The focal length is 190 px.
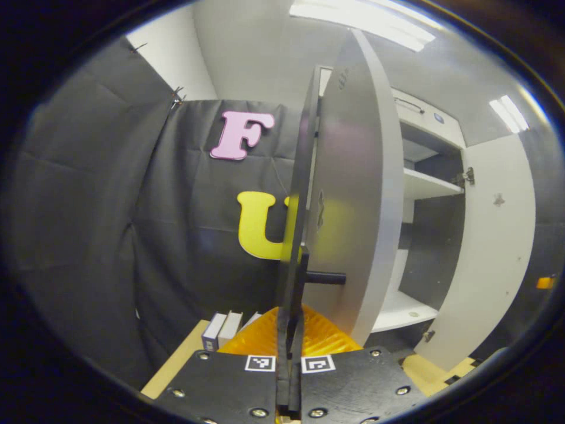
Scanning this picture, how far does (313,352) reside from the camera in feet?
0.212

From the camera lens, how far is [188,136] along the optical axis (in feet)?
2.333

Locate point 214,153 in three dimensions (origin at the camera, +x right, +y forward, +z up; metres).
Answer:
(-0.289, 0.724, 0.280)

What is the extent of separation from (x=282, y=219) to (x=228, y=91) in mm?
1917

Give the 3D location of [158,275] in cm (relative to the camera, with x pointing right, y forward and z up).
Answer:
(-54.0, 63.8, -30.9)

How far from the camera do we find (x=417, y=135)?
384 mm

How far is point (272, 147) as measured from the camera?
0.752 metres

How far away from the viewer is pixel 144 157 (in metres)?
0.665

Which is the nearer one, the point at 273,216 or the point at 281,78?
the point at 273,216

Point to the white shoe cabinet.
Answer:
(431, 185)

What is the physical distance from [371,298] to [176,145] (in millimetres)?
906

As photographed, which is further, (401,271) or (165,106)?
(165,106)

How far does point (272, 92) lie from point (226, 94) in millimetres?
547

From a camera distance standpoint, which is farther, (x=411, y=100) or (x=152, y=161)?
(x=152, y=161)

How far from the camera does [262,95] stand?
157.3cm

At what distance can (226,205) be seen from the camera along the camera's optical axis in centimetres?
70.3

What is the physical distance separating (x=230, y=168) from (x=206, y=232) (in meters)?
0.307

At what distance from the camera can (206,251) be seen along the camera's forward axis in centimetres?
67.6
